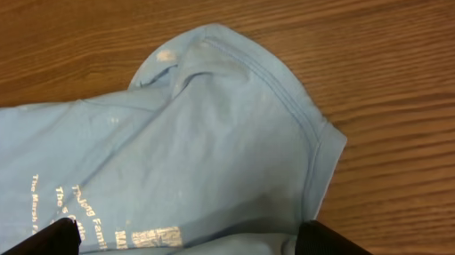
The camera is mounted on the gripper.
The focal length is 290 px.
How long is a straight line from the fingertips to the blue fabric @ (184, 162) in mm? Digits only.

187

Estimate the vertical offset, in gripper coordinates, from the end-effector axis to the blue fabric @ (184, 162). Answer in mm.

75 down

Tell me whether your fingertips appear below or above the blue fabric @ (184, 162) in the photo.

below

